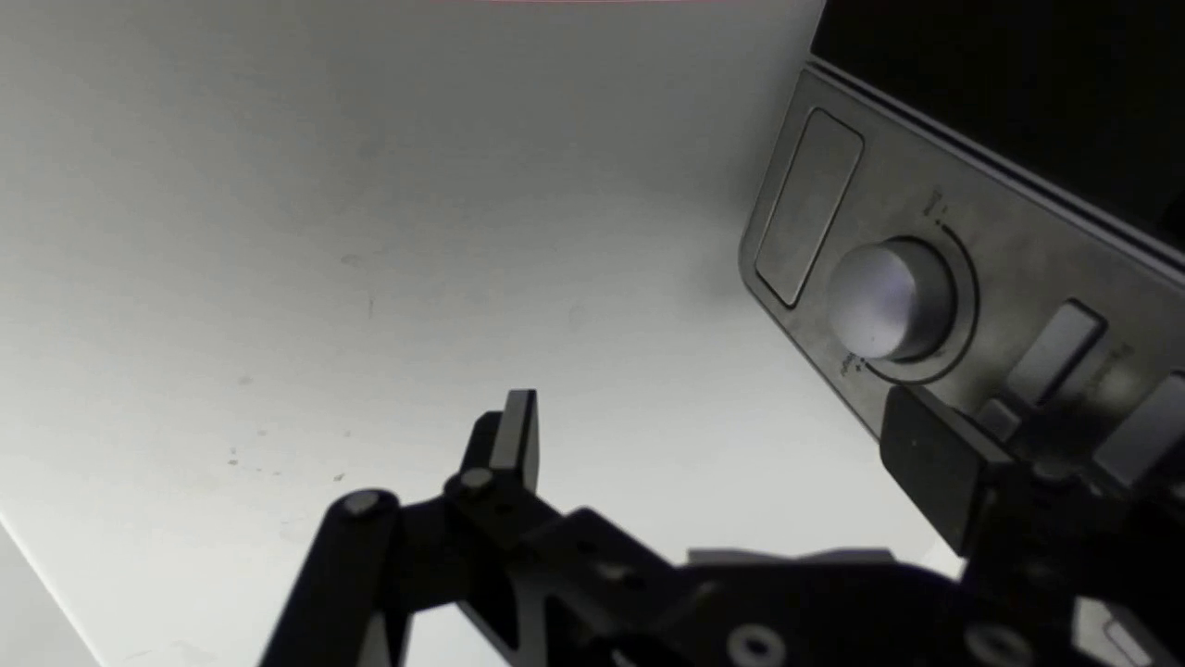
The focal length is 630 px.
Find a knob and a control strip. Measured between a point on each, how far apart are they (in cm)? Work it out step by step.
Knob: pixel (890, 302), depth ≈ 15.7 cm
Control strip: pixel (1028, 255), depth ≈ 13.5 cm
Difference in the image plane ≈ 2.1 cm
Depth difference = 15.7 − 13.5 = 2.2 cm
Total distance = √(difference in the image plane² + depth difference²) = √(2.1² + 2.2²) = 3.0 cm
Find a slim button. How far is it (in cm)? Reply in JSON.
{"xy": [1054, 353], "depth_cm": 13.1}
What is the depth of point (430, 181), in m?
0.200
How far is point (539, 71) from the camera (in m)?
0.188
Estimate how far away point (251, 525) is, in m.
0.271
